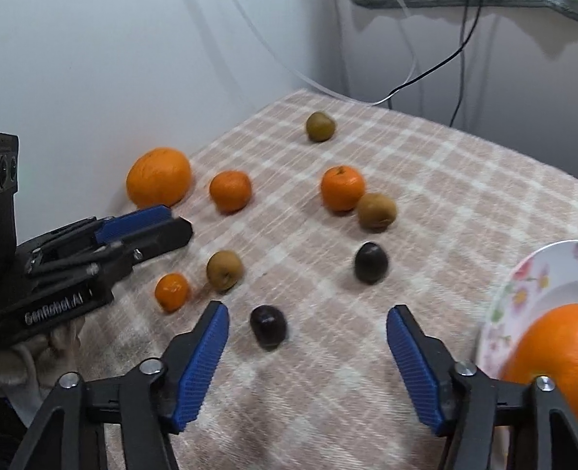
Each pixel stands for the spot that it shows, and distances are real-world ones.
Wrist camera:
1. How far apart, point to point, are the spot at pixel [414, 414] and the spot at pixel [245, 193]?
~21.3 centimeters
2. distance from camera to the dark plum @ [269, 327]?
~16.5 centimeters
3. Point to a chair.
Not in this picture
4. how far is it the spot at pixel [482, 207] to the spot at pixel [441, 330]
~11.5 centimeters
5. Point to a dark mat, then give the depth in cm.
Can't see any dark mat
